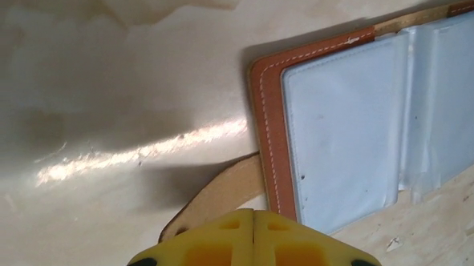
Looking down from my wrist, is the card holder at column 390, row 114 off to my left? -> No.
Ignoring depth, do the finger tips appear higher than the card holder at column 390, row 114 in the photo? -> No.
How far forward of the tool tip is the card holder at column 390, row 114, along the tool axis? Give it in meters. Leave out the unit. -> 0.059
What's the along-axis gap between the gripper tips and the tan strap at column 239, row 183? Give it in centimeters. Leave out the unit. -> 3.7
